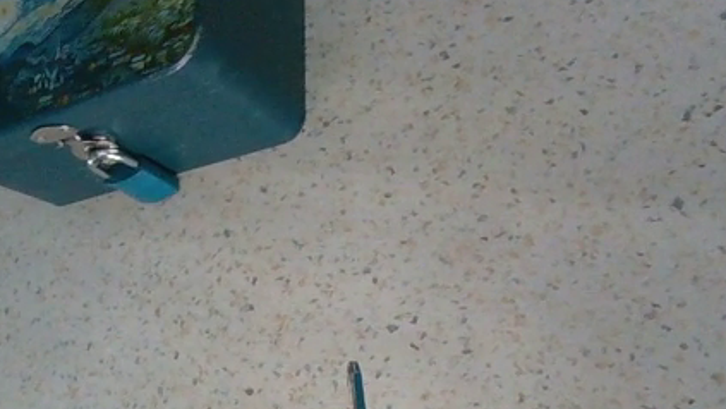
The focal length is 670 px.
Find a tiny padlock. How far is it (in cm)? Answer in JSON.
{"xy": [115, 164], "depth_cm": 30.2}
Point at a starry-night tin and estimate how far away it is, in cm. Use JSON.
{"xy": [191, 76], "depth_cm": 24.7}
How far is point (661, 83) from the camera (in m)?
0.233
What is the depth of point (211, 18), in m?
0.246
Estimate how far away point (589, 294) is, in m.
0.231
